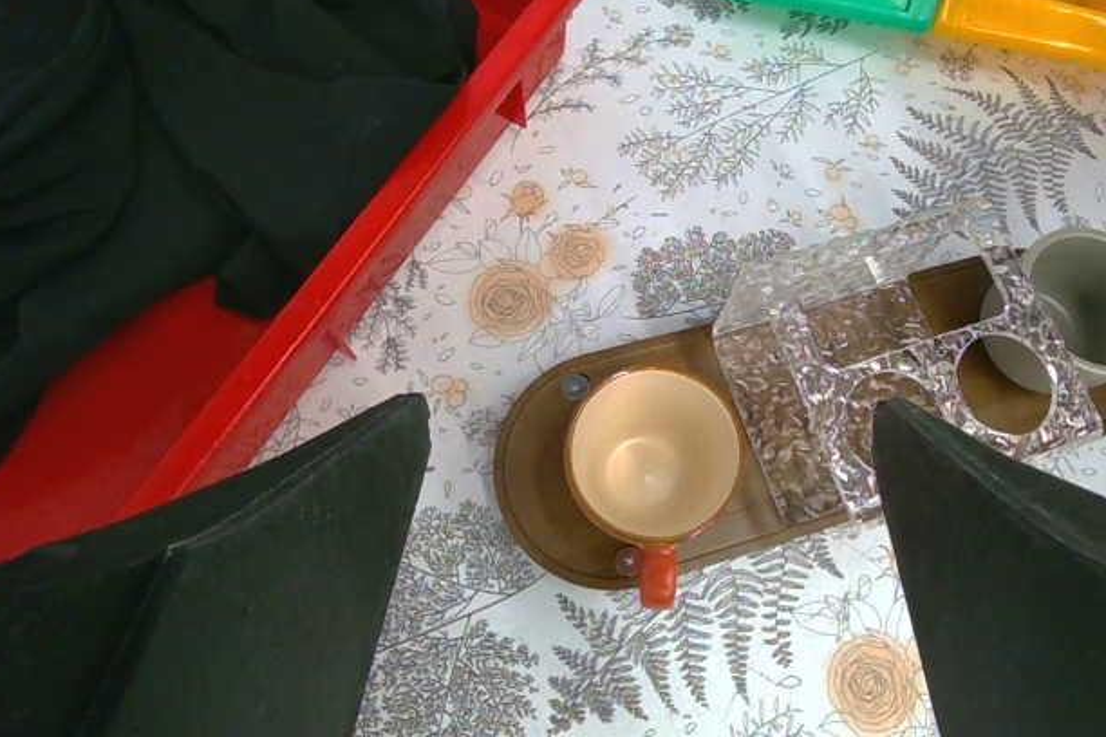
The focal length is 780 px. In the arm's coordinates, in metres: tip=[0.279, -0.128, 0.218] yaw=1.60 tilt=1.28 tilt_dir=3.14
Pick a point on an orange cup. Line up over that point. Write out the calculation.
Orange cup: at (656, 434)
Where the gripper would land: (619, 514)
Gap right in the picture ≈ 0.014 m
Gap up in the picture ≈ 0.029 m
Picture right, in the arm's axes = (cos(yaw), sin(yaw)) = (cos(1.60), sin(1.60)) = (-0.029, 1.000)
Picture up, in the arm's axes = (-sin(yaw), cos(yaw)) = (-1.000, -0.029)
Move = gap right · picture right + gap up · picture up = 0.014 · (-0.029, 1.000) + 0.029 · (-1.000, -0.029) = (-0.029, 0.013) m
Target = tip + move = (0.279, -0.128) + (-0.029, 0.013) = (0.250, -0.115) m
Length of the move = √((-0.029)² + 0.013²) = 0.032 m
Already lined up (within 0.02 m)? 0.032 ≥ 0.02, so no
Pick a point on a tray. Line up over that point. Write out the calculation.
Tray: at (566, 546)
Where the gripper would land: (619, 514)
Gap right in the picture ≈ -0.018 m
Gap up in the picture ≈ -0.005 m
Picture right, in the arm's axes = (cos(yaw), sin(yaw)) = (cos(1.60), sin(1.60)) = (-0.029, 1.000)
Picture up, in the arm's axes = (-sin(yaw), cos(yaw)) = (-1.000, -0.029)
Move = gap right · picture right + gap up · picture up = -0.018 · (-0.029, 1.000) + (-0.005) · (-1.000, -0.029) = (0.006, -0.018) m
Target = tip + move = (0.279, -0.128) + (0.006, -0.018) = (0.285, -0.146) m
Length of the move = √(0.006² + (-0.018)²) = 0.019 m
Already lined up (within 0.02 m)? 0.019 < 0.02, so yes
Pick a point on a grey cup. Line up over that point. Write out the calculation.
Grey cup: at (1103, 298)
Where the gripper would land: (619, 514)
Gap right in the picture ≈ 0.217 m
Gap up in the picture ≈ 0.101 m
Picture right, in the arm's axes = (cos(yaw), sin(yaw)) = (cos(1.60), sin(1.60)) = (-0.029, 1.000)
Picture up, in the arm's axes = (-sin(yaw), cos(yaw)) = (-1.000, -0.029)
Move = gap right · picture right + gap up · picture up = 0.217 · (-0.029, 1.000) + 0.101 · (-1.000, -0.029) = (-0.107, 0.214) m
Target = tip + move = (0.279, -0.128) + (-0.107, 0.214) = (0.172, 0.086) m
Length of the move = √((-0.107)² + 0.214²) = 0.239 m
Already lined up (within 0.02 m)? 0.239 ≥ 0.02, so no
